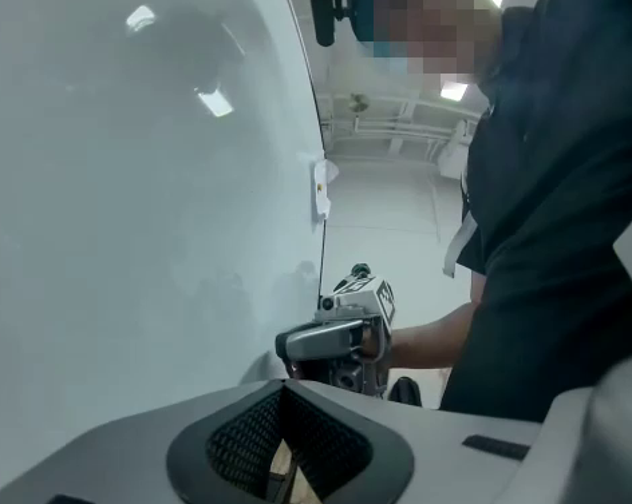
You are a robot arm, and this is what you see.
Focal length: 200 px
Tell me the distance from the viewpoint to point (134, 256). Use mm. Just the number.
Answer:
80
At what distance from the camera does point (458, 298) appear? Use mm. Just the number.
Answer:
2126
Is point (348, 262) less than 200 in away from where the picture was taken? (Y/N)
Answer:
Y
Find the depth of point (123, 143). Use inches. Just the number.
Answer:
2.7
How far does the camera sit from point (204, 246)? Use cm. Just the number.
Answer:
13.9
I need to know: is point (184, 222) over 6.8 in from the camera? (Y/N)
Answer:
N
